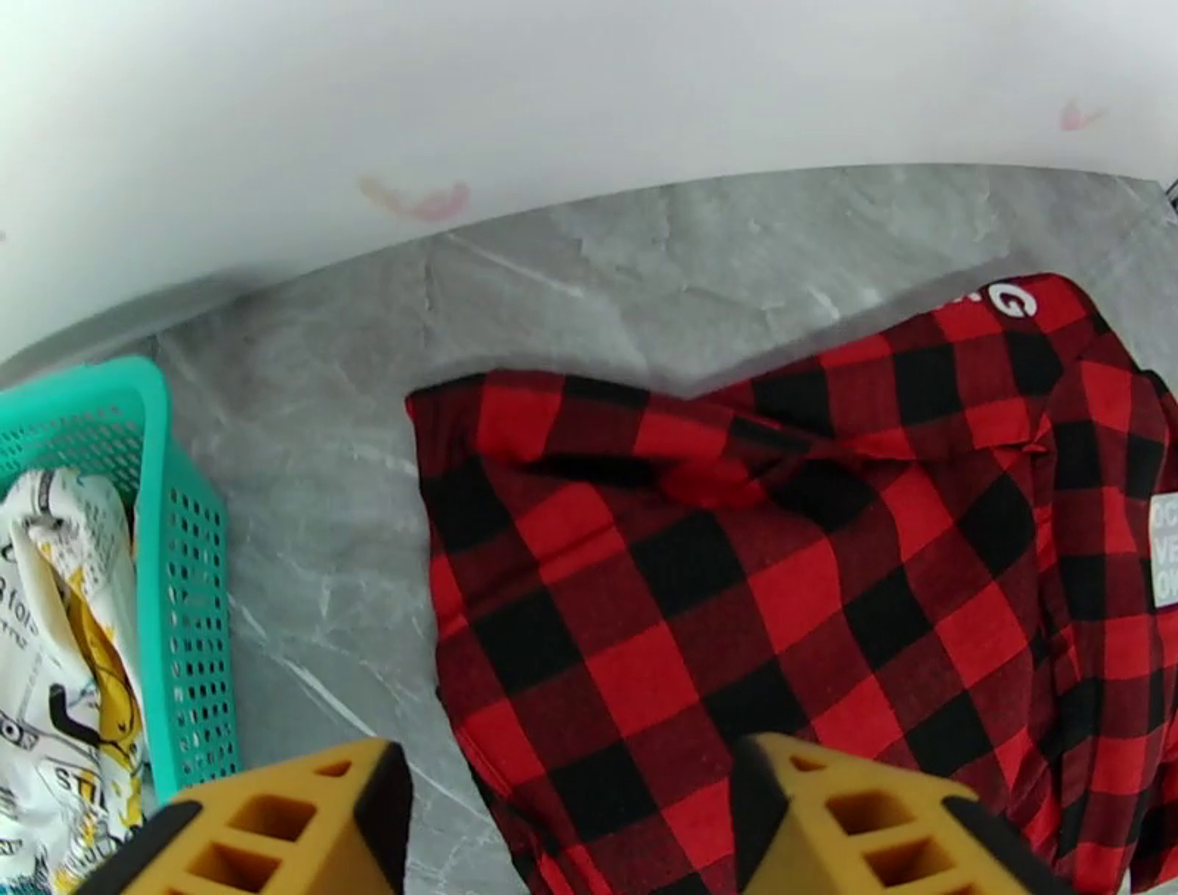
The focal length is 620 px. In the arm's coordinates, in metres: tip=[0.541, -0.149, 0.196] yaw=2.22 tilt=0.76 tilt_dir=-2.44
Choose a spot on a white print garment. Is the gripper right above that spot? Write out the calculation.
White print garment: at (83, 716)
Where the gripper would land: (596, 683)
Offset right in the picture ≈ -0.210 m
Offset up in the picture ≈ -0.033 m
Picture right, in the arm's axes = (cos(yaw), sin(yaw)) = (cos(2.22), sin(2.22)) = (-0.605, 0.797)
Picture up, in the arm's axes = (-sin(yaw), cos(yaw)) = (-0.797, -0.605)
Move = offset right × picture right + offset up × picture up = -0.210 × (-0.605, 0.797) + (-0.033) × (-0.797, -0.605) = (0.153, -0.147) m
New position = tip + move = (0.541, -0.149) + (0.153, -0.147) = (0.694, -0.296) m
Distance to move = √(0.153² + (-0.147)²) = 0.212 m
Lined up (within 0.02 m)? 0.212 ≥ 0.02, so no
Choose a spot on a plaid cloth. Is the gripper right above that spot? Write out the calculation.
Plaid cloth: at (876, 548)
Where the gripper would land: (596, 683)
Offset right in the picture ≈ 0.134 m
Offset up in the picture ≈ 0.057 m
Picture right, in the arm's axes = (cos(yaw), sin(yaw)) = (cos(2.22), sin(2.22)) = (-0.605, 0.797)
Picture up, in the arm's axes = (-sin(yaw), cos(yaw)) = (-0.797, -0.605)
Move = offset right × picture right + offset up × picture up = 0.134 × (-0.605, 0.797) + 0.057 × (-0.797, -0.605) = (-0.126, 0.072) m
New position = tip + move = (0.541, -0.149) + (-0.126, 0.072) = (0.415, -0.077) m
Distance to move = √((-0.126)² + 0.072²) = 0.145 m
Lined up (within 0.02 m)? 0.145 ≥ 0.02, so no
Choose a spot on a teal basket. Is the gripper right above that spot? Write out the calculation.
Teal basket: at (100, 421)
Where the gripper would land: (596, 683)
Offset right in the picture ≈ -0.231 m
Offset up in the picture ≈ 0.100 m
Picture right, in the arm's axes = (cos(yaw), sin(yaw)) = (cos(2.22), sin(2.22)) = (-0.605, 0.797)
Picture up, in the arm's axes = (-sin(yaw), cos(yaw)) = (-0.797, -0.605)
Move = offset right × picture right + offset up × picture up = -0.231 × (-0.605, 0.797) + 0.100 × (-0.797, -0.605) = (0.060, -0.245) m
New position = tip + move = (0.541, -0.149) + (0.060, -0.245) = (0.601, -0.394) m
Distance to move = √(0.060² + (-0.245)²) = 0.252 m
Lined up (within 0.02 m)? 0.252 ≥ 0.02, so no
